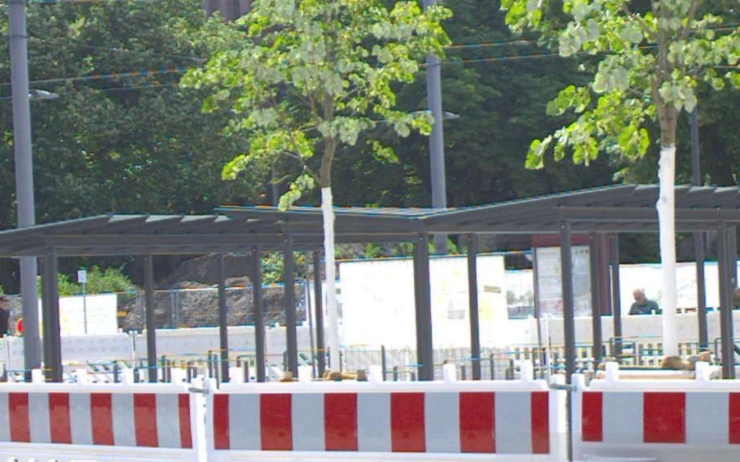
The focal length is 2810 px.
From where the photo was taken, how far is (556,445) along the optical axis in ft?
37.0

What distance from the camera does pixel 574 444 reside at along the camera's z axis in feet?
36.4

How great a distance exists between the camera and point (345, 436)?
12089mm

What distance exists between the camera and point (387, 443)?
11943 millimetres

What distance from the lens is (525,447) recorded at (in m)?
11.3
